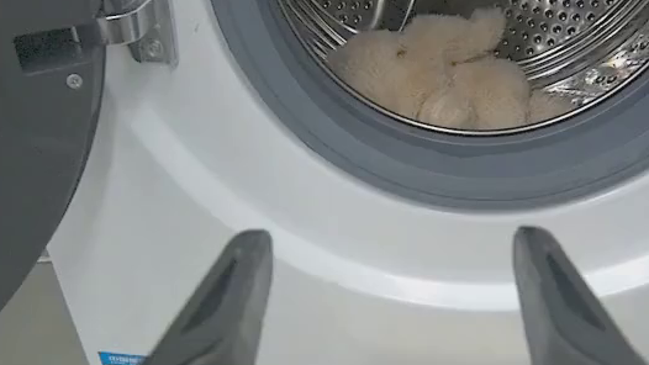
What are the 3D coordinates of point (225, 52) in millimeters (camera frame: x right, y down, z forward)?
(-61, -80, 386)

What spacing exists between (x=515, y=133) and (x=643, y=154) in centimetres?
11.4

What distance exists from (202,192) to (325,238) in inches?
3.66

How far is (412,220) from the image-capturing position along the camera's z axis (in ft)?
1.42

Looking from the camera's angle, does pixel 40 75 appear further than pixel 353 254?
No

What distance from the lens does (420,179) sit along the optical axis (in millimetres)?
415

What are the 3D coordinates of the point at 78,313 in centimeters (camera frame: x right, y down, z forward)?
(-20.0, 10.8, 51.4)

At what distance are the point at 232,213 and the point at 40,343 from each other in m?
0.43

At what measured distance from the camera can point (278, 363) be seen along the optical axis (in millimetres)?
511

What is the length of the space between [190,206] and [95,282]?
12.1 centimetres

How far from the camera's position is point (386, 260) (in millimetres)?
452

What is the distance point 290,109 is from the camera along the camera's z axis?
39.8 centimetres

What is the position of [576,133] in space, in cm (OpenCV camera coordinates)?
(18.3, -3.6, 42.1)

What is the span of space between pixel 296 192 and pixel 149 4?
0.15 m

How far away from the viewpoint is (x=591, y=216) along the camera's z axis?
0.40m

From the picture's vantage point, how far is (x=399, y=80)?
0.53 m

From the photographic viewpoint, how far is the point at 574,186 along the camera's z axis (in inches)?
15.38

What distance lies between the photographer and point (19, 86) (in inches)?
12.62

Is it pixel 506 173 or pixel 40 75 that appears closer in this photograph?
pixel 40 75

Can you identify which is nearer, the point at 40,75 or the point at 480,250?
the point at 40,75

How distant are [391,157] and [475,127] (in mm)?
157
